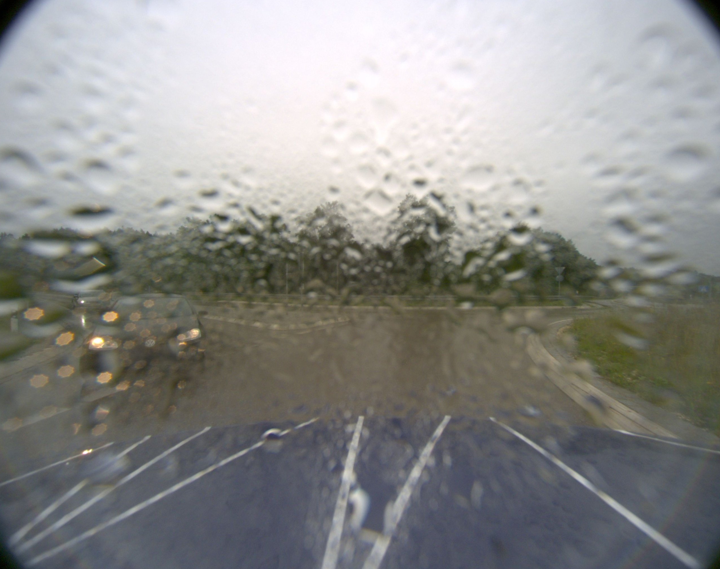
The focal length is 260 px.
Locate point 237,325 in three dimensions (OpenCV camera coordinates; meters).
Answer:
(-5.16, 1.75, 10.83)

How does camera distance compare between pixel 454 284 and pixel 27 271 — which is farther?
pixel 27 271

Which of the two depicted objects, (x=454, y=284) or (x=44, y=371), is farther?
(x=454, y=284)

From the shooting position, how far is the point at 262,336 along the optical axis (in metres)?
8.96

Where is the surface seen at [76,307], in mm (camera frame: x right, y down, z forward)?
(-22241, 1862, 20235)

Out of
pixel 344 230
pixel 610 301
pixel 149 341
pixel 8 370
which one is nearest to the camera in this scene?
pixel 149 341

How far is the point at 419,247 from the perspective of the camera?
26.5 m

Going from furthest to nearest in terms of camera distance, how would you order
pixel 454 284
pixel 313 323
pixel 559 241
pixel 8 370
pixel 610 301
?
pixel 559 241 → pixel 454 284 → pixel 610 301 → pixel 313 323 → pixel 8 370

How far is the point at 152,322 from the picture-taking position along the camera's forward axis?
679cm

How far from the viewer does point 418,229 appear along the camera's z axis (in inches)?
1237

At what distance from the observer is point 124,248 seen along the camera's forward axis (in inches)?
2092

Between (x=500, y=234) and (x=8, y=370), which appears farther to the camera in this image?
(x=500, y=234)

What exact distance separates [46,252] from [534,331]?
364 feet

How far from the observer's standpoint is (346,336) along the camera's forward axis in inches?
340

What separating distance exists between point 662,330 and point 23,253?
132130 mm

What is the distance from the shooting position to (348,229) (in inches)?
1318

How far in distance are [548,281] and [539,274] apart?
6.14 ft

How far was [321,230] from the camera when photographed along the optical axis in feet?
118

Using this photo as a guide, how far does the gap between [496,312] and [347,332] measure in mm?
14866

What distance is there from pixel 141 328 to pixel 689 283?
7728 cm

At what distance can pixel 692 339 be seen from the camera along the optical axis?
16.6ft

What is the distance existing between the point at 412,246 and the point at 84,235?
7141cm

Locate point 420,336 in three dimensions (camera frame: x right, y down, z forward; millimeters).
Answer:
(2029, 1767, 8560)
